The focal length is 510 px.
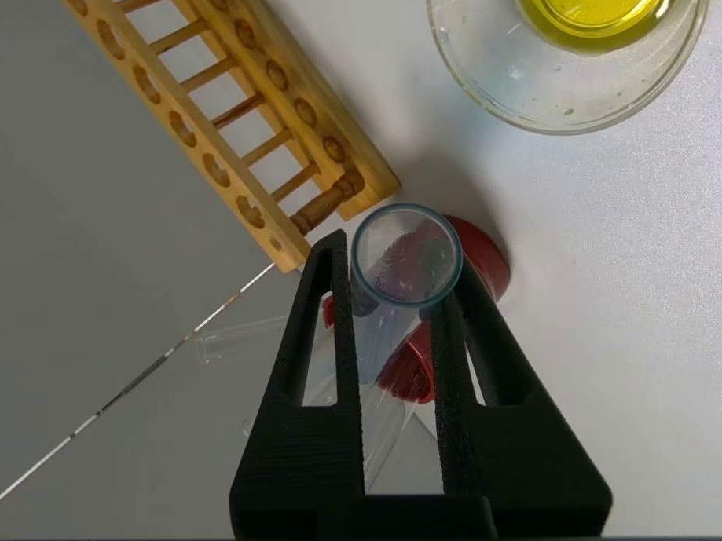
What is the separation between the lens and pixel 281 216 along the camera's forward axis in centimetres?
27.7

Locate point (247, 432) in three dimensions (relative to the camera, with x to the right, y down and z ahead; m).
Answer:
(-0.105, 0.149, 0.464)

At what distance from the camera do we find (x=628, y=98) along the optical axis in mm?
186

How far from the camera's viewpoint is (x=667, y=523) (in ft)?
1.219

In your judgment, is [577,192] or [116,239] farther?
[116,239]

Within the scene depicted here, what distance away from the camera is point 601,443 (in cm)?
36.1

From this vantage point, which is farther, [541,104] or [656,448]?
[656,448]

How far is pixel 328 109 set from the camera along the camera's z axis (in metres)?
0.305

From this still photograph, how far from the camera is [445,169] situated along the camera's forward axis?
0.289 metres

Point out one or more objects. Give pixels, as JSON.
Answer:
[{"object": "tube", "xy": [389, 327]}]

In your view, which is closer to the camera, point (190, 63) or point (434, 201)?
point (434, 201)

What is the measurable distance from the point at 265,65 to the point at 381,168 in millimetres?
97

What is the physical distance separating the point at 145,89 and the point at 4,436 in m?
0.293

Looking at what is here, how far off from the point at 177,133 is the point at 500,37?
0.179m

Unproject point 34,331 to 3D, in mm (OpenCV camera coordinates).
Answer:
(-263, 49, 396)

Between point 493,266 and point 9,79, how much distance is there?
1.387 ft

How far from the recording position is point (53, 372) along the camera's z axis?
39.9 centimetres

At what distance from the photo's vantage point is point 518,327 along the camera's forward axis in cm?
33.8
